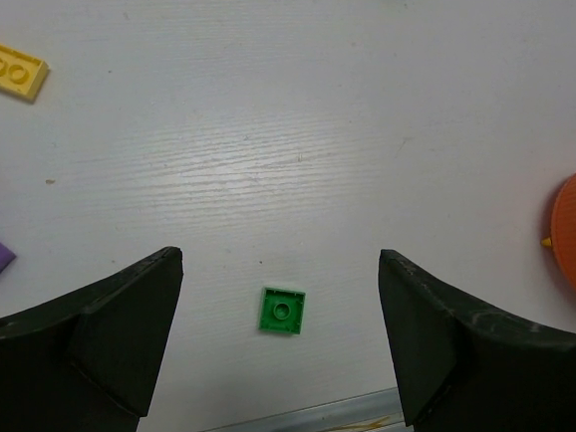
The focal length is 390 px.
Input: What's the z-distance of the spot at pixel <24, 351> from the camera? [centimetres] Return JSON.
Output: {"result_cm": 6.5}
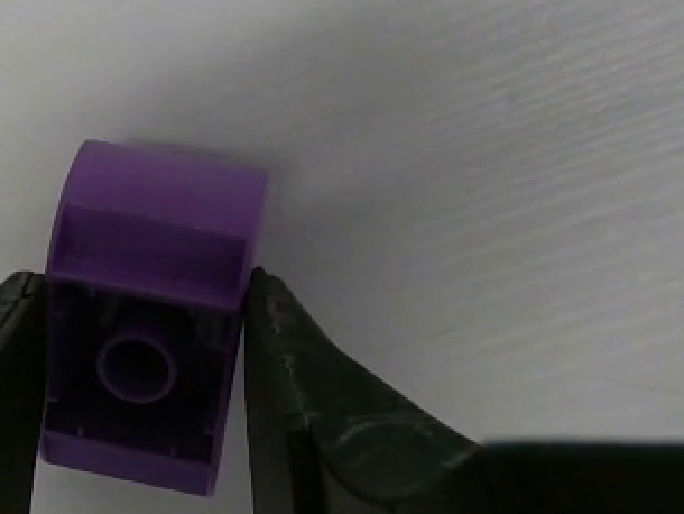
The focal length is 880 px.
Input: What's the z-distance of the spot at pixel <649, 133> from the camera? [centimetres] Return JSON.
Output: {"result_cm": 16.7}
